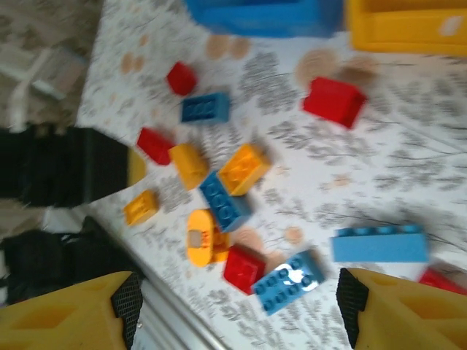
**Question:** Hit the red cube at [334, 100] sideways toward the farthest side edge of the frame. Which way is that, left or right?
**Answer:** left

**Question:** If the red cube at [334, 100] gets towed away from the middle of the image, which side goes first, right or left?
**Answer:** right

